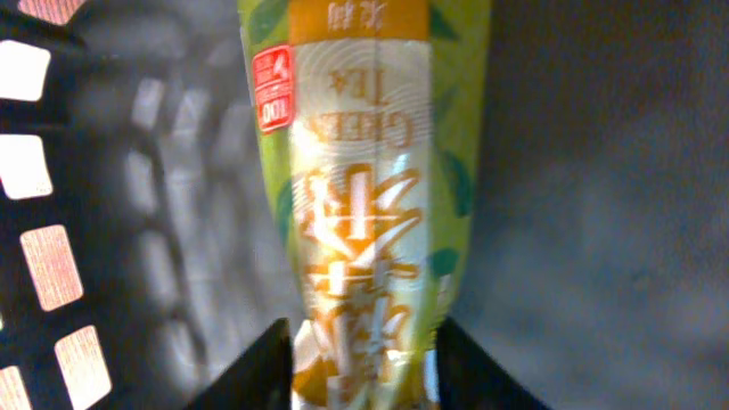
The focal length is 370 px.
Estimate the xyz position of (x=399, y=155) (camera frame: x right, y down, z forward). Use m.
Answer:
(0.006, -0.009, 0.068)

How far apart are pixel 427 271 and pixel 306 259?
0.024m

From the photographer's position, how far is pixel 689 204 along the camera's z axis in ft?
0.342

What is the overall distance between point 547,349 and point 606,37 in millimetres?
95

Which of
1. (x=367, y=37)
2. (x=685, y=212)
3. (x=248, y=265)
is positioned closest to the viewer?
(x=367, y=37)

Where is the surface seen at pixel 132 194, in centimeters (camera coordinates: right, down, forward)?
(-8.4, -0.4, 13.2)

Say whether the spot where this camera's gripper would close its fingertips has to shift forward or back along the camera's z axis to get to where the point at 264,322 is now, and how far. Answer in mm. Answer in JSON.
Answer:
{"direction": "forward", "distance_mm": 39}

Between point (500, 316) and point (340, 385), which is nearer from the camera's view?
point (340, 385)

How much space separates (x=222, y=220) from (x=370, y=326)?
0.259 ft

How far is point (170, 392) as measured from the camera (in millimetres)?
142

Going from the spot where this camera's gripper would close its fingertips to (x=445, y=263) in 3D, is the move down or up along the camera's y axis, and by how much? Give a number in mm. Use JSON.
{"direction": "up", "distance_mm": 22}

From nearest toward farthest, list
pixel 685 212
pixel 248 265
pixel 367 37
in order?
pixel 367 37 < pixel 685 212 < pixel 248 265

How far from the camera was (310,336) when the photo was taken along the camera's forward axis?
79 mm

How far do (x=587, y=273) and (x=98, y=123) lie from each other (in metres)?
0.168

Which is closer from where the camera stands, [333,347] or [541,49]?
[333,347]

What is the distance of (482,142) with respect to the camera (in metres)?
0.111

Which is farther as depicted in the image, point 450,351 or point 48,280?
point 48,280

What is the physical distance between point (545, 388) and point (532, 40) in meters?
0.109

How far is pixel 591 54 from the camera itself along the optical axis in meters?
0.103

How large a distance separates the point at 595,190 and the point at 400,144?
74mm

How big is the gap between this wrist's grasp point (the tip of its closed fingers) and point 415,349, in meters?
0.022

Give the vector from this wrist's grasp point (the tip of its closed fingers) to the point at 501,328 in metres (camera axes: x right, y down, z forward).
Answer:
(0.045, 0.006, 0.024)

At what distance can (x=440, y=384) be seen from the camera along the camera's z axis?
0.267ft

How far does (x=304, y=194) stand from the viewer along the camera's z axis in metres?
0.070

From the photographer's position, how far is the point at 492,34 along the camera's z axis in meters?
0.107

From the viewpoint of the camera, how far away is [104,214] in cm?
12.9

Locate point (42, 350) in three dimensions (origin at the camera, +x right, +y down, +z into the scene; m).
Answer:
(-0.097, 0.043, 0.110)
